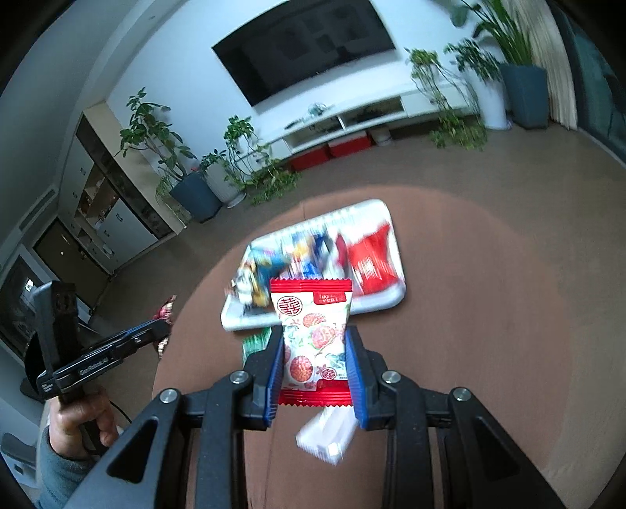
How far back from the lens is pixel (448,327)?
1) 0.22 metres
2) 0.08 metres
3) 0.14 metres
1)
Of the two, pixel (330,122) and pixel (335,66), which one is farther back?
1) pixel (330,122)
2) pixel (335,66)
1)
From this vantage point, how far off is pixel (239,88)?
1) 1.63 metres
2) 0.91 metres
1)
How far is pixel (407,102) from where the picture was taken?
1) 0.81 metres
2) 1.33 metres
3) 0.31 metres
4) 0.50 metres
2)
